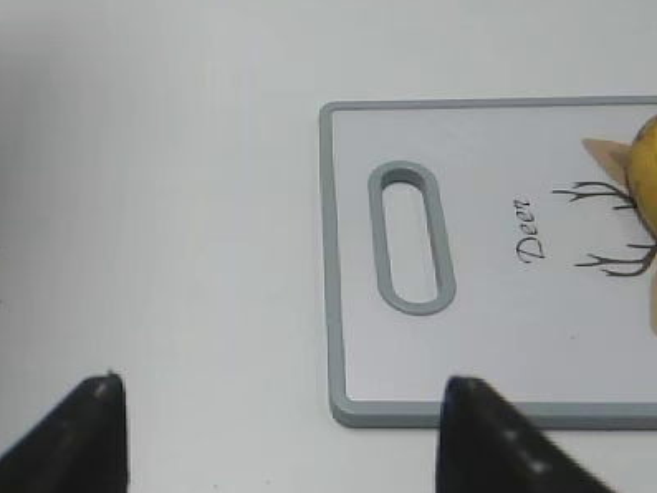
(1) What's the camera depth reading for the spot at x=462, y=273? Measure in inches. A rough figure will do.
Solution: ~17 in.
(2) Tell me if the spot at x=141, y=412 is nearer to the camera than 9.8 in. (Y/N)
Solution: N.
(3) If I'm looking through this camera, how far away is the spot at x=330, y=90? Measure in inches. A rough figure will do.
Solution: ~22 in.
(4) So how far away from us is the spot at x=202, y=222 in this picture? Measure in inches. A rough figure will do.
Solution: ~19 in.
